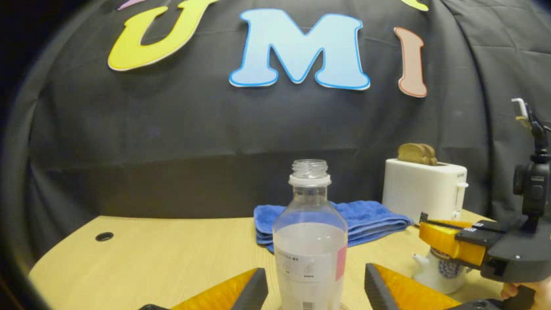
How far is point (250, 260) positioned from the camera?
337mm

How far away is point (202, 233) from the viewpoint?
445 millimetres

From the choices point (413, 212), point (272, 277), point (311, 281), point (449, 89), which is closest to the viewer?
point (311, 281)

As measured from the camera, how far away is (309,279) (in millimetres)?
130

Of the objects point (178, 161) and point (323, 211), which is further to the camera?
point (178, 161)

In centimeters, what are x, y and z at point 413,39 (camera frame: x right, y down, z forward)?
(44.8, -49.5, 51.8)

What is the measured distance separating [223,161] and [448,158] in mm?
679

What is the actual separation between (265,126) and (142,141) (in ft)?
1.116

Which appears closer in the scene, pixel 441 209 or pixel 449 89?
pixel 441 209

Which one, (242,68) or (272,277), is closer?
(272,277)

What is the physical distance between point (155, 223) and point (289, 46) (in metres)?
0.636

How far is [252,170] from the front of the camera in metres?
0.507

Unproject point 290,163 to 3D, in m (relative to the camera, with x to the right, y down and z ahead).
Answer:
(0.036, 0.022, 0.507)

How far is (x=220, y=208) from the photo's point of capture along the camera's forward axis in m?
0.517

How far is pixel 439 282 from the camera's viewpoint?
162 mm

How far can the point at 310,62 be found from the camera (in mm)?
496

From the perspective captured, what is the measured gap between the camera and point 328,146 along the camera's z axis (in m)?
0.507

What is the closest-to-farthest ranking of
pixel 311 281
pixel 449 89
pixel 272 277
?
pixel 311 281 < pixel 272 277 < pixel 449 89

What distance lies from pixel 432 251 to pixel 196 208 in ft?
1.730

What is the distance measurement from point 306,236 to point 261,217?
33.2 centimetres

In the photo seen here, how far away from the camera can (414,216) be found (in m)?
0.400

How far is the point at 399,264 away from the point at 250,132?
448mm

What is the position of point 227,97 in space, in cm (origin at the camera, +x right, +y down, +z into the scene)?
(-12.2, -15.9, 49.1)
